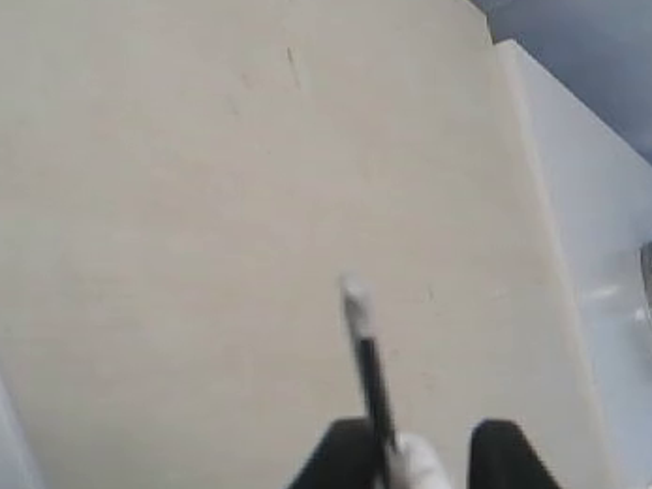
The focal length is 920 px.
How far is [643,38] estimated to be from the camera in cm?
130.1

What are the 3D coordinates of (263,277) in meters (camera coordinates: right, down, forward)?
(-0.029, 0.015, 0.440)

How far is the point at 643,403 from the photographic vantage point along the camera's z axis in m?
1.026

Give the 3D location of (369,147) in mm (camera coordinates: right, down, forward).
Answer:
(28, -62, 595)

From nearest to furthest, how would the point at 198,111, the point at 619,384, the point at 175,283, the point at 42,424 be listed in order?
the point at 42,424 < the point at 175,283 < the point at 198,111 < the point at 619,384

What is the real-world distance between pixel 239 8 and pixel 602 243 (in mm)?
706

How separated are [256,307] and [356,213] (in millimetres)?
140

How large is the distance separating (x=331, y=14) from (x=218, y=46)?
0.515 feet

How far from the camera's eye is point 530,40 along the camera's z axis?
1237mm

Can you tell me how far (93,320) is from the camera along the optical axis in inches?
13.18

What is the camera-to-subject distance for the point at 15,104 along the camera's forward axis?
0.334 meters

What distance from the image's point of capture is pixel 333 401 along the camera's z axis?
0.460 m

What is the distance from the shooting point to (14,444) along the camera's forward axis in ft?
0.931

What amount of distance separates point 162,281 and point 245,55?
16.2cm

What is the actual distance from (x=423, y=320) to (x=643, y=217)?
3.065 ft

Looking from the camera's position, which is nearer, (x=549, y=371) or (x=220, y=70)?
(x=220, y=70)

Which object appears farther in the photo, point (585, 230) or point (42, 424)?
point (585, 230)

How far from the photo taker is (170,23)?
0.434 meters

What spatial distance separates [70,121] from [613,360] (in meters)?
0.742

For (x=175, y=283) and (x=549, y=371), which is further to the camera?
(x=549, y=371)

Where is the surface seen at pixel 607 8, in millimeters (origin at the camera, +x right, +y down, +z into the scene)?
(372, -312, 1195)

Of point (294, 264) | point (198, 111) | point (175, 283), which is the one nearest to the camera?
point (175, 283)

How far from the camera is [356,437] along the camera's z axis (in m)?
0.110
